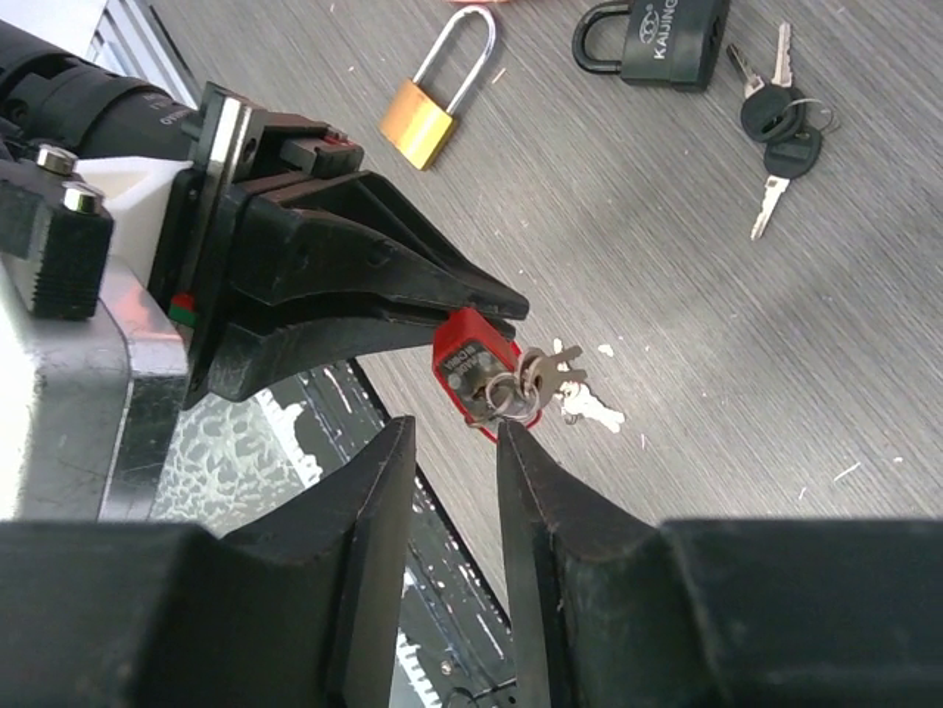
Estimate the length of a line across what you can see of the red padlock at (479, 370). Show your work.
True size: about 2.3 cm
Opposite edges: (452, 401), (506, 340)
Size in the image = sqrt((506 - 452)^2 + (401 - 340)^2) = 81 px
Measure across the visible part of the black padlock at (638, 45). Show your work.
True size: about 8.8 cm
Opposite edges: (572, 45), (719, 45)
Size in the image = 719 - 572 = 147 px
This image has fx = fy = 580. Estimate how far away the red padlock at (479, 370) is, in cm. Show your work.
Depth = focal length * true size / size in the image = 580 * 2.3 / 81 = 16.5 cm
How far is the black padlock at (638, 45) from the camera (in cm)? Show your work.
Depth = focal length * true size / size in the image = 580 * 8.8 / 147 = 34.7 cm
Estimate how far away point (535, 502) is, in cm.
8.9
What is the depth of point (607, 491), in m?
0.40
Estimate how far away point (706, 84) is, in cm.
33.1
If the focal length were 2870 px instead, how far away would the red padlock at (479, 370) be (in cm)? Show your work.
Depth = focal length * true size / size in the image = 2870 * 2.3 / 81 = 81.5 cm
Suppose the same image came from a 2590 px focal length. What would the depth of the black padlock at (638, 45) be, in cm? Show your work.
Depth = focal length * true size / size in the image = 2590 * 8.8 / 147 = 155.0 cm
